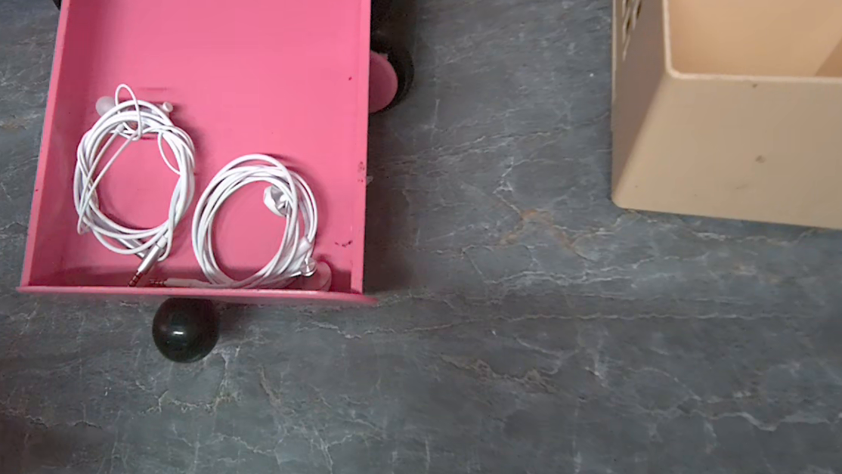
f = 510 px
Determine the physical width of the drawer knob. Tell me briefly.
Answer: 3.0 cm
